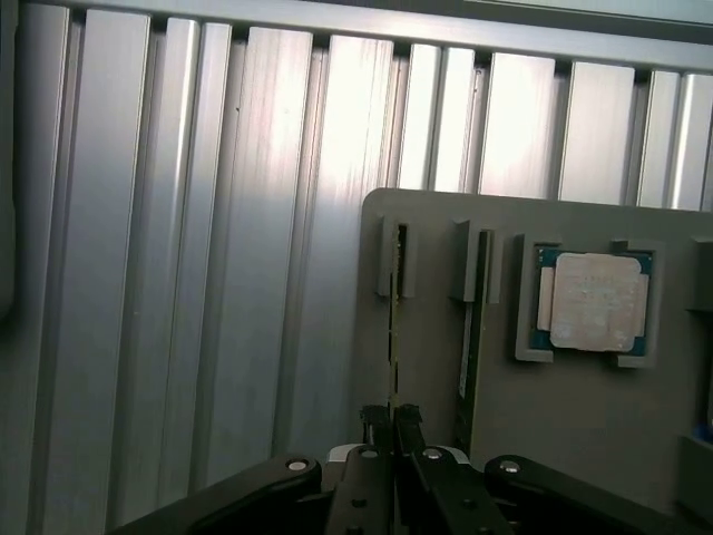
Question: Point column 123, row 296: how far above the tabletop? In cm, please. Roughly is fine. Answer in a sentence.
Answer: Measured up from the tabletop, point column 123, row 296 is at 0 cm.

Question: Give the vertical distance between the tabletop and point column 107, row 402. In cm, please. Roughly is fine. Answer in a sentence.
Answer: Point column 107, row 402 is 0 cm above the tabletop.

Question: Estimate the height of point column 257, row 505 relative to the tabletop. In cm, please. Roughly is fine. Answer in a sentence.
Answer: Point column 257, row 505 is 13 cm above the tabletop.

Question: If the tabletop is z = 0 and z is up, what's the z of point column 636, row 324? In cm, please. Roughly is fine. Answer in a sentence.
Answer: Relative to the tabletop, the height of point column 636, row 324 is 2 cm.

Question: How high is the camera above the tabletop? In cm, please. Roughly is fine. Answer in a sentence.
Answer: The camera is 21 cm above the tabletop.

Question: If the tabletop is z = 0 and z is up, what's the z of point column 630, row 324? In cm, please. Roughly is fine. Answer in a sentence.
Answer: Point column 630, row 324 is 2 cm above the tabletop.

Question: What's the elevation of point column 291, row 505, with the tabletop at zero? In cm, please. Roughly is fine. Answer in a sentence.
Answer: Relative to the tabletop, the height of point column 291, row 505 is 12 cm.

